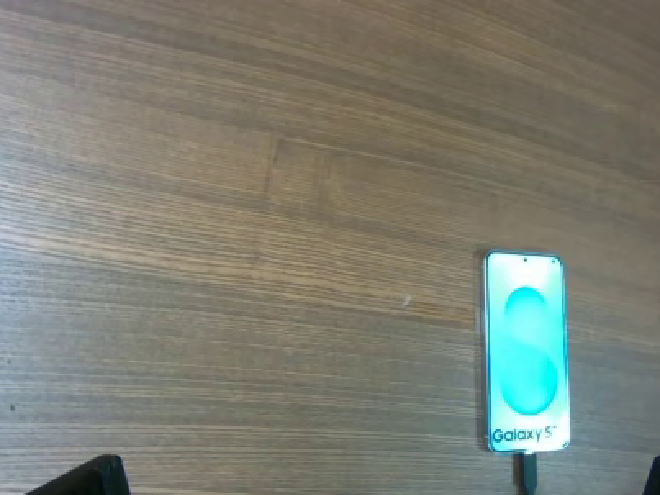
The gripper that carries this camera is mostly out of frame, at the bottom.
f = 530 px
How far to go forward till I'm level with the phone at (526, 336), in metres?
0.269 m
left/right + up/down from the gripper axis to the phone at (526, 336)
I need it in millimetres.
Right by 100 mm / down by 128 mm
